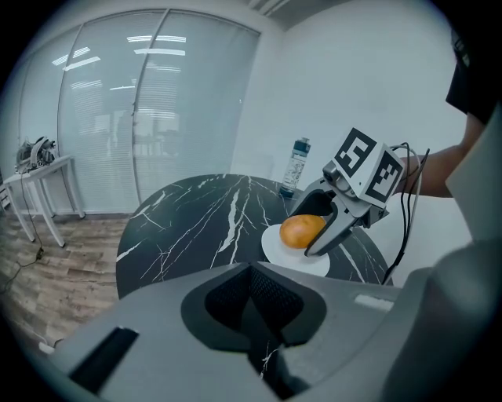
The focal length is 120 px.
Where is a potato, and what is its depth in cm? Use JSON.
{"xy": [302, 232], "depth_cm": 17.5}
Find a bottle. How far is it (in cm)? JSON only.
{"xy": [296, 167], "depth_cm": 48.5}
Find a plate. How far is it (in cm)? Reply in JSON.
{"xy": [290, 260], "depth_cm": 20.5}
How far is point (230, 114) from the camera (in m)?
1.114
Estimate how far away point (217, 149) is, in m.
1.261
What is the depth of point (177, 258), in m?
0.164
